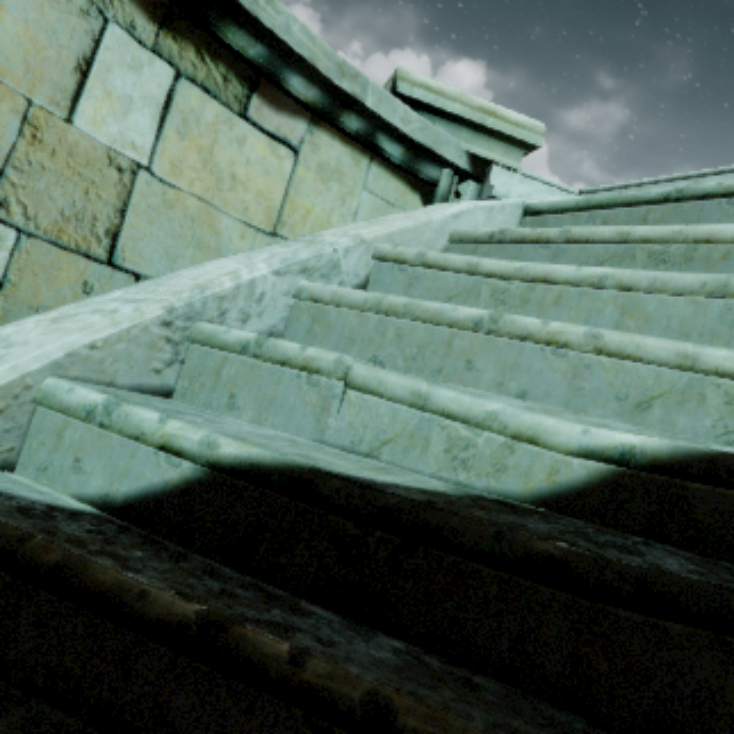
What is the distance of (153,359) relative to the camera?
7.86 ft

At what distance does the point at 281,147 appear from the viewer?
3256 millimetres

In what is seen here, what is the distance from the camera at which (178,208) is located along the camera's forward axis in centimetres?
290

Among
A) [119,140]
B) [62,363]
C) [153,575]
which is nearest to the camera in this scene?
[153,575]

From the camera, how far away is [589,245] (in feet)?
9.44

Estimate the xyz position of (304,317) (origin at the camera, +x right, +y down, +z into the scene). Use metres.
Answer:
(-0.24, -0.21, 2.83)

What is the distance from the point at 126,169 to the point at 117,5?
0.57m

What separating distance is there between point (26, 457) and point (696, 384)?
1.80 meters

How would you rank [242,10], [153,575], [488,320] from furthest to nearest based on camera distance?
[242,10]
[488,320]
[153,575]

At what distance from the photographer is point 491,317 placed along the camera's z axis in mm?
2302

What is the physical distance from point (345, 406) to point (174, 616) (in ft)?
2.75

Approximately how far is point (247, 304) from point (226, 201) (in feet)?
2.11

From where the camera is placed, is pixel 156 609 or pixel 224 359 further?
pixel 224 359

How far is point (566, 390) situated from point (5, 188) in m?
1.83

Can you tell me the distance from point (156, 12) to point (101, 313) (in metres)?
1.18

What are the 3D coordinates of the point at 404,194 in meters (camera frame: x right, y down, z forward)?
(0.21, -0.95, 3.85)

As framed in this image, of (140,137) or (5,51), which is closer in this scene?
(5,51)

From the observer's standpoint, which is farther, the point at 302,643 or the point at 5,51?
the point at 5,51

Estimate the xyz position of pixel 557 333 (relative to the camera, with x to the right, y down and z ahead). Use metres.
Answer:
(0.57, -0.11, 2.15)

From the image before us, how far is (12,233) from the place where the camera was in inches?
92.4

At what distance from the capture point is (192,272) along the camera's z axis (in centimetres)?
271

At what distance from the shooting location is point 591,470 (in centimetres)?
174

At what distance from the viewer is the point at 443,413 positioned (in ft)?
6.39
